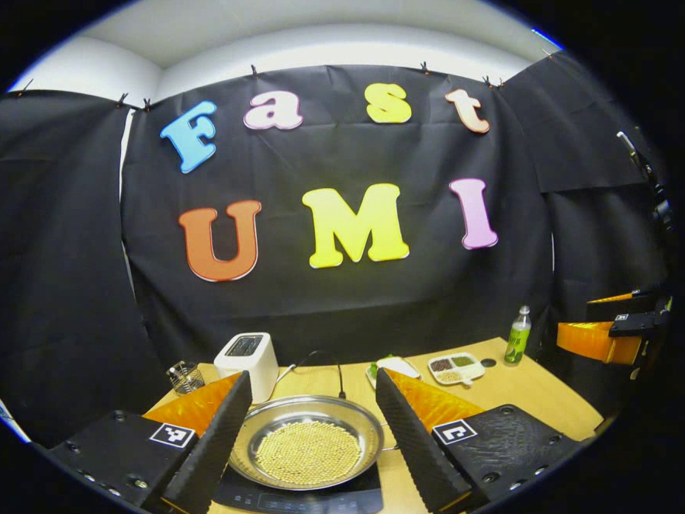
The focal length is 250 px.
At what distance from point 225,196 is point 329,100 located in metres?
0.570

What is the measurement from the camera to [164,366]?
0.685m

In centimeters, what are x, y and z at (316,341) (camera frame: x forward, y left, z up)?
(77.3, 8.1, -31.5)

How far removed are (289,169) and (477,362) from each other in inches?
35.13

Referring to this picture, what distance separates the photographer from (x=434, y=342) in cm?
81.4

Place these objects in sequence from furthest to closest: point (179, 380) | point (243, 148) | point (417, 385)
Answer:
point (243, 148) → point (179, 380) → point (417, 385)

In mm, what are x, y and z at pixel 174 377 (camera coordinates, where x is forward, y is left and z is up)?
(447, 418, -344)

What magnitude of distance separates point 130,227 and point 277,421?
2.868 ft

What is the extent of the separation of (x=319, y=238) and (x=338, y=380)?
0.494 meters

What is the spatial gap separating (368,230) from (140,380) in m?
1.019

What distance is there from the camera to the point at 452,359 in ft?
2.016

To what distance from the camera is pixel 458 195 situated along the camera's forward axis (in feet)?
2.635

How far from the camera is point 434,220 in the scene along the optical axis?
807mm

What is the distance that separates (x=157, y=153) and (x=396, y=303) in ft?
3.637

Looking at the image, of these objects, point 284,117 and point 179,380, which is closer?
point 179,380

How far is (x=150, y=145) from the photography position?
2.236ft

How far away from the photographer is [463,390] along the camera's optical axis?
0.467 meters

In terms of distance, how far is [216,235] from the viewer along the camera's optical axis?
29.25 inches

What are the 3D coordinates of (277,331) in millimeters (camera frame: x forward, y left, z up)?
(759, 211, -279)

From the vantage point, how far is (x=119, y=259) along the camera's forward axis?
0.596 meters

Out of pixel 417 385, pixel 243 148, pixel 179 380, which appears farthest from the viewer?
pixel 243 148

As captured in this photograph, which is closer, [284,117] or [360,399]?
[360,399]

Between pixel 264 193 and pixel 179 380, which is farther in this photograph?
pixel 264 193
